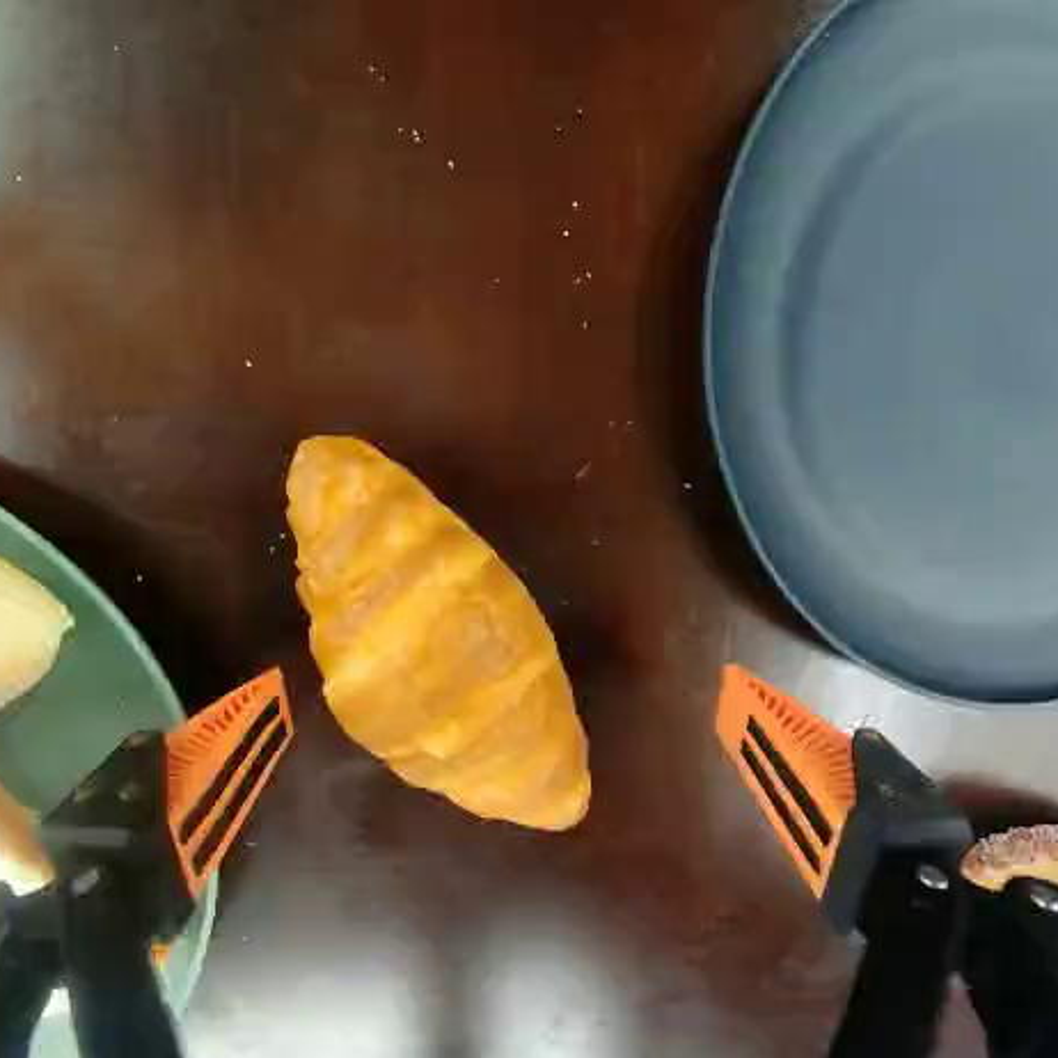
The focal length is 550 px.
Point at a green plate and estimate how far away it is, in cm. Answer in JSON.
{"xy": [115, 665], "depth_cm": 16.5}
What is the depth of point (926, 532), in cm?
19.6
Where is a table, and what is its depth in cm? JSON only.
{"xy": [504, 220], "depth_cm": 17.1}
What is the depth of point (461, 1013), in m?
0.21
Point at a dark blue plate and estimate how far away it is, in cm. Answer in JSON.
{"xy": [997, 344], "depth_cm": 18.8}
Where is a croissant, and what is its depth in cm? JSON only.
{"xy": [443, 637], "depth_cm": 14.4}
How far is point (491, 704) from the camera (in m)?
0.15
